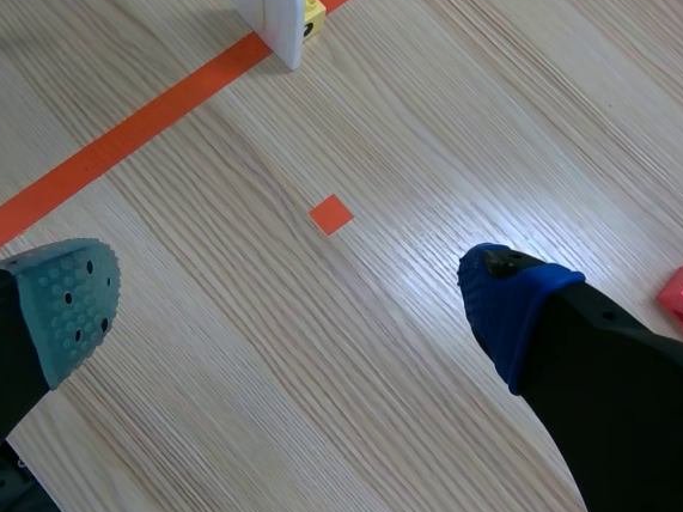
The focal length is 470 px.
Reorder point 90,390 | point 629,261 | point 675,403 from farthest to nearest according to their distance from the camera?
point 629,261, point 90,390, point 675,403

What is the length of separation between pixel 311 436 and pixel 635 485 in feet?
0.657

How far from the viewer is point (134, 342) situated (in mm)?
247

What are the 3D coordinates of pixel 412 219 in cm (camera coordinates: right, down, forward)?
(4.3, -2.2, 28.6)

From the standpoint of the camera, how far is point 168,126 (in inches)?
10.86

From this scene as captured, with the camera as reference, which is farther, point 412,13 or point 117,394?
point 412,13

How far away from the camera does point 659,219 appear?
0.313 metres

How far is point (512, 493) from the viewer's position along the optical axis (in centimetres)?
26.0

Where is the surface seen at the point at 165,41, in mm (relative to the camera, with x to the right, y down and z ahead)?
(-111, -135, 287)

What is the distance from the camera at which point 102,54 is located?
0.916ft

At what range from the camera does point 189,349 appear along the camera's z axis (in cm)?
25.1

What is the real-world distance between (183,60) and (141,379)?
0.630ft

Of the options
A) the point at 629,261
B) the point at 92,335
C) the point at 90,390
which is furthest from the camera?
the point at 629,261

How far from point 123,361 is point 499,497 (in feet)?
0.710

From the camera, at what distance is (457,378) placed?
27.0cm

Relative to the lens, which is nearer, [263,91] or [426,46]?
[263,91]

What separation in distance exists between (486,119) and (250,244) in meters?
0.175

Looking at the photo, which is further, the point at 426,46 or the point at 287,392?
the point at 426,46

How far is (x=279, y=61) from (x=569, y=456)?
27.8 centimetres

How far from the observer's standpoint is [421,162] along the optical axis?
0.296 meters

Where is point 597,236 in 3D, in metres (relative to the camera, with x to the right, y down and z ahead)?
(0.165, -0.013, 0.303)

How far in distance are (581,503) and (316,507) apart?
150mm

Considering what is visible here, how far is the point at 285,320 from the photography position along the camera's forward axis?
0.859 feet
